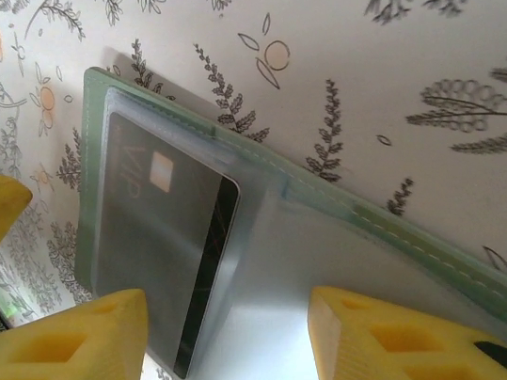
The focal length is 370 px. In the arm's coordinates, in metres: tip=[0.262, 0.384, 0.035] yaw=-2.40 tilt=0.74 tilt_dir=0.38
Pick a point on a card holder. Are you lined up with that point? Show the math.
Card holder: at (303, 234)
Going straight down, the gripper lands at: (257, 283)
Error right in the picture ≈ 0.013 m
Error up in the picture ≈ 0.017 m
Picture right, in the arm's axes = (cos(yaw), sin(yaw)) = (cos(-2.40), sin(-2.40)) = (-0.737, -0.675)
Picture up, in the arm's axes = (-sin(yaw), cos(yaw)) = (0.675, -0.737)
Move = error right × picture right + error up × picture up = 0.013 × (-0.737, -0.675) + 0.017 × (0.675, -0.737) = (0.002, -0.021) m
New position = tip + move = (0.262, 0.384) + (0.002, -0.021) = (0.264, 0.363) m
Distance to move = √(0.002² + (-0.021)²) = 0.021 m
Lined up (within 0.02 m)? 0.021 ≥ 0.02, so no
